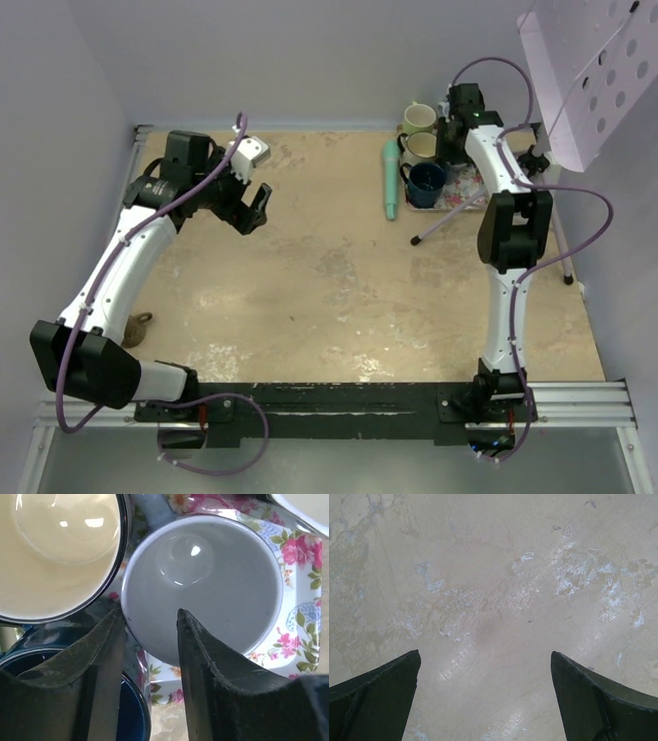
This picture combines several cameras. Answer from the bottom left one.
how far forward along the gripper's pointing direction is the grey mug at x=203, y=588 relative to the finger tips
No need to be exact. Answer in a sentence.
The axial distance from the jaws to the grey mug at x=203, y=588 is 5 centimeters.
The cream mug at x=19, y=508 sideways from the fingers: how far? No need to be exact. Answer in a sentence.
The lateral offset of the cream mug at x=19, y=508 from the gripper fingertips is 9 centimeters left.
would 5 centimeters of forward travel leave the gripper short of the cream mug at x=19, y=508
yes
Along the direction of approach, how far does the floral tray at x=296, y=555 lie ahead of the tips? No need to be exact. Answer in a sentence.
The remaining forward travel before the fingers are even with the floral tray at x=296, y=555 is 8 centimeters.
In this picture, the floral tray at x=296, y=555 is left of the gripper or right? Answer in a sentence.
In the photo, the floral tray at x=296, y=555 is found to the right of the gripper.
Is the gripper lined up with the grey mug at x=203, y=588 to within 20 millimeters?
no
